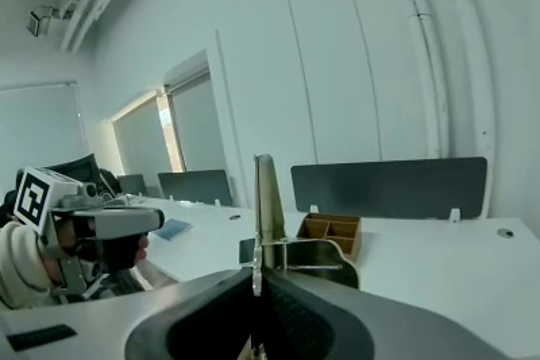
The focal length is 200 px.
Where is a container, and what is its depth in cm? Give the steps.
Position in the image: (334, 228)
Edges: (300, 229), (359, 239)
Size in pixels = sqrt((359 - 300)**2 + (239 - 229)**2) = 60 px
Actual size ~ 20.1 cm
Distance = focal length * actual size / size in pixels = 200 * 20.1 / 60 = 67.0 cm
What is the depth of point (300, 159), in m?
1.033
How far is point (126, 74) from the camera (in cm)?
176.6
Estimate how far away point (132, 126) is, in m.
2.142
